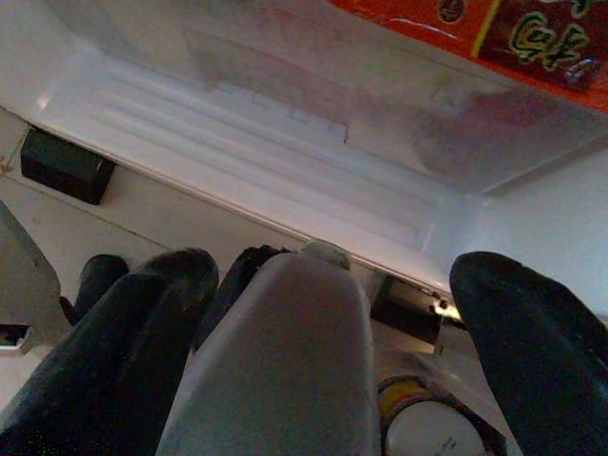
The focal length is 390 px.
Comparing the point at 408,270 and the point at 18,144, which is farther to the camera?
the point at 18,144

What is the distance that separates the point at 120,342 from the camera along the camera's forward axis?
2.45 inches

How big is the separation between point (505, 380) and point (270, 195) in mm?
410

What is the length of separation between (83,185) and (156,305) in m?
0.561

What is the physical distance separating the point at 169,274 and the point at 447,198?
0.419m

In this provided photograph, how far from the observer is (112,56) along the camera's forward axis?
18.08 inches

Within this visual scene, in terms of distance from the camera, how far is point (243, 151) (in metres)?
0.468

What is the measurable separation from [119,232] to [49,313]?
0.159 meters

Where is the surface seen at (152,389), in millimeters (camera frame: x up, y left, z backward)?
(-31, 28, -70)

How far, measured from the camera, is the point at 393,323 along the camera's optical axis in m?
0.516

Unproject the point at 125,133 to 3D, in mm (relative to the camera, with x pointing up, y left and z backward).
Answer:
(117, 232, -502)

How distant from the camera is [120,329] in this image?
0.064 metres

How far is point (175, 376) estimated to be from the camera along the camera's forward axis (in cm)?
8.1

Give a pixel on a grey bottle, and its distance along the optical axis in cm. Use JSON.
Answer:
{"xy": [275, 370], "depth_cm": 10.8}

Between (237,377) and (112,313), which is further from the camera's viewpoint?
(237,377)

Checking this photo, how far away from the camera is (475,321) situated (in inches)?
3.54

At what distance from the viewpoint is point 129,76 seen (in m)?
0.474

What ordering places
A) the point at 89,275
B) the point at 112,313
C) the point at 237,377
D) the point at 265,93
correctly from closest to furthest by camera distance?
the point at 112,313 → the point at 237,377 → the point at 265,93 → the point at 89,275
